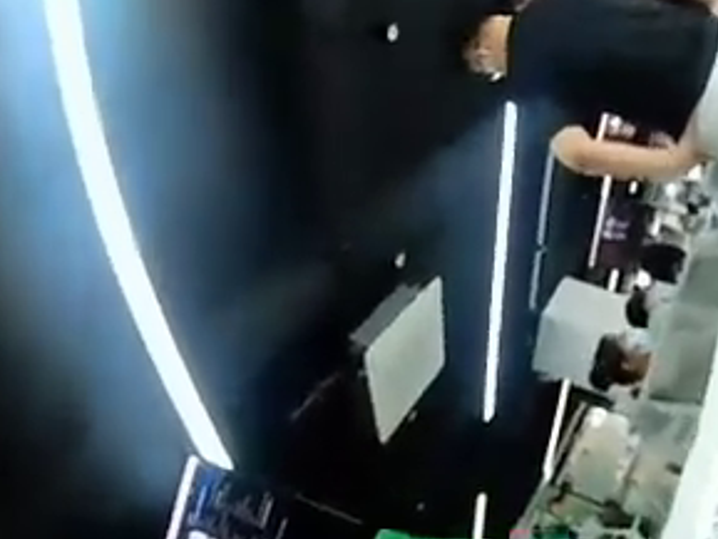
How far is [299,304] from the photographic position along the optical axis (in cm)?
309.4

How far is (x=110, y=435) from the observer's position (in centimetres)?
224.2

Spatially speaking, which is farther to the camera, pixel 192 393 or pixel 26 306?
pixel 192 393

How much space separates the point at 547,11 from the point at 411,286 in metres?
2.665

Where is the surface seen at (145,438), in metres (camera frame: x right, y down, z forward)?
(-1.103, 0.778, 2.397)

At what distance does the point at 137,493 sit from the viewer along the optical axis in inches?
93.98

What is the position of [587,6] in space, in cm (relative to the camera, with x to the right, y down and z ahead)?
(56.1, -74.8, 120.8)

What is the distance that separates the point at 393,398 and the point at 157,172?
2.415m

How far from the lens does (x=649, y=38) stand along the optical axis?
111.8 centimetres

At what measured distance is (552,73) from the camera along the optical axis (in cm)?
131.4

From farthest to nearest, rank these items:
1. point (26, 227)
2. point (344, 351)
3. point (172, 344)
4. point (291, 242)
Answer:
point (344, 351)
point (291, 242)
point (172, 344)
point (26, 227)

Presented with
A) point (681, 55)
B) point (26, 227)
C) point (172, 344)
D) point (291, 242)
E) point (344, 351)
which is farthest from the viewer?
point (344, 351)

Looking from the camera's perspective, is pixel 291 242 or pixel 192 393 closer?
pixel 192 393

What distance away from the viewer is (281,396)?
314.7 centimetres

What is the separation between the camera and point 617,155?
4.019 feet

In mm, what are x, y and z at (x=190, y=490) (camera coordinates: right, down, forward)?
(-343, 404, 918)

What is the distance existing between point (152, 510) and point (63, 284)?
4.320ft

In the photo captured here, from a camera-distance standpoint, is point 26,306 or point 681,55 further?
point 26,306

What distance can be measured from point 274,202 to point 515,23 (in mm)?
1690

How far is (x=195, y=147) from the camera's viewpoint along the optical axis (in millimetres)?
2339

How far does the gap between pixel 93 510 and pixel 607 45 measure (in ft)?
9.228

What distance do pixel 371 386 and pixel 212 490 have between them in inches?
105.71

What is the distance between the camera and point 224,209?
2.570 meters
